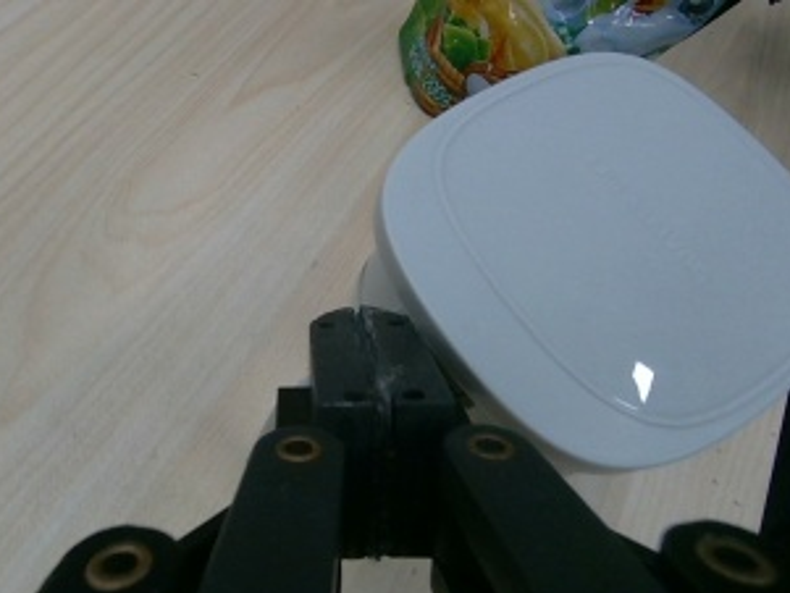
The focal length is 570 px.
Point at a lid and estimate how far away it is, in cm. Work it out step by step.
Location: (615, 255)
Edge pixels: (456, 109), (759, 411)
Span in pixels = sqrt((759 - 456)^2 + (411 - 109)^2) = 428 px
Real span: about 9.5 cm
Distance = focal length * real span / span in pixels = 570 * 9.5 / 428 = 12.7 cm
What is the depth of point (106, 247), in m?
0.21
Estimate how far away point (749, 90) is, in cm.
31.2
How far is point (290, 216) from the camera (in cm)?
23.0
